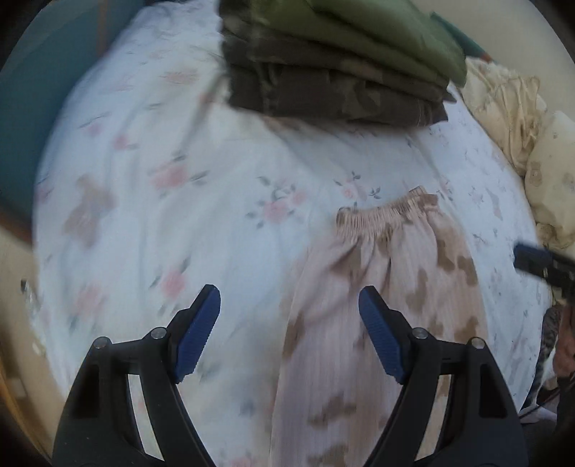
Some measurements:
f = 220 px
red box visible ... False.
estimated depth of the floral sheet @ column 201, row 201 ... 17 cm.
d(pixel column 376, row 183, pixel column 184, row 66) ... 28 cm.
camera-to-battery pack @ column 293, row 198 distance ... Not in this picture.
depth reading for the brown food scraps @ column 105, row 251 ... Not in this picture.
